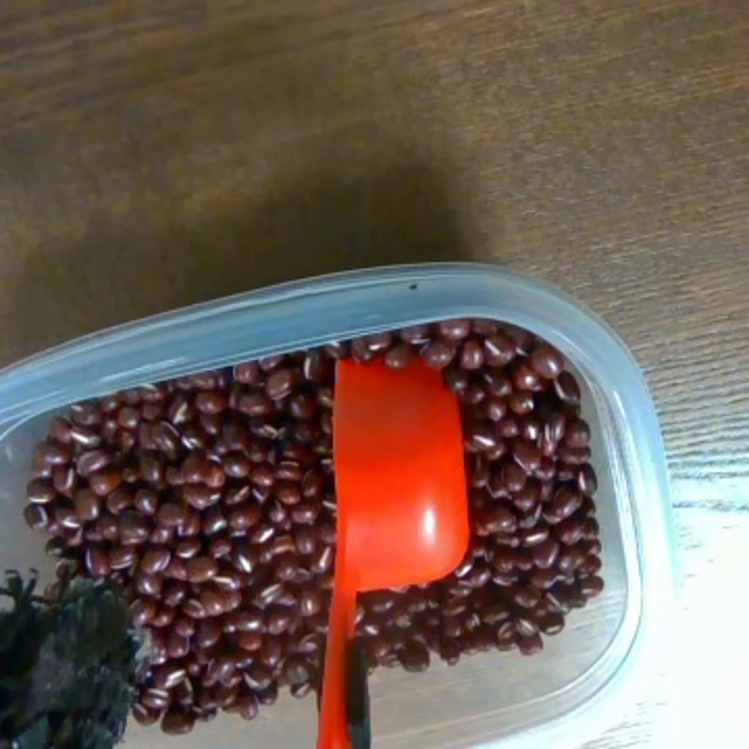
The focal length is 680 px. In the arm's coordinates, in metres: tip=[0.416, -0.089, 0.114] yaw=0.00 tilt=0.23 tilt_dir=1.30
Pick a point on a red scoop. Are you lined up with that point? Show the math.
Red scoop: pixel (400, 469)
Going straight down, the gripper lands at: (451, 479)
Gap right in the picture ≈ -0.011 m
Gap up in the picture ≈ 0.003 m
Picture right, in the arm's axes = (cos(yaw), sin(yaw)) = (cos(0.00), sin(0.00)) = (1.000, 0.000)
Picture up, in the arm's axes = (-sin(yaw), cos(yaw)) = (0.000, 1.000)
Move = gap right × picture right + gap up × picture up = -0.011 × (1.000, 0.000) + 0.003 × (0.000, 1.000) = (-0.011, 0.003) m
Target = tip + move = (0.416, -0.089) + (-0.011, 0.003) = (0.405, -0.086) m
Length of the move = √((-0.011)² + 0.003²) = 0.011 m
Lined up (within 0.02 m)? 0.011 < 0.02, so yes
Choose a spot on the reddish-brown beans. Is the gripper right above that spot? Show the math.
Reddish-brown beans: pixel (182, 500)
Going straight down, the gripper lands at: (451, 479)
Gap right in the picture ≈ -0.065 m
Gap up in the picture ≈ -0.011 m
Picture right, in the arm's axes = (cos(yaw), sin(yaw)) = (cos(0.00), sin(0.00)) = (1.000, 0.000)
Picture up, in the arm's axes = (-sin(yaw), cos(yaw)) = (0.000, 1.000)
Move = gap right × picture right + gap up × picture up = -0.065 × (1.000, 0.000) + (-0.011) × (0.000, 1.000) = (-0.065, -0.011) m
Target = tip + move = (0.416, -0.089) + (-0.065, -0.011) = (0.351, -0.100) m
Length of the move = √((-0.065)² + (-0.011)²) = 0.066 m
Lined up (within 0.02 m)? 0.066 ≥ 0.02, so no
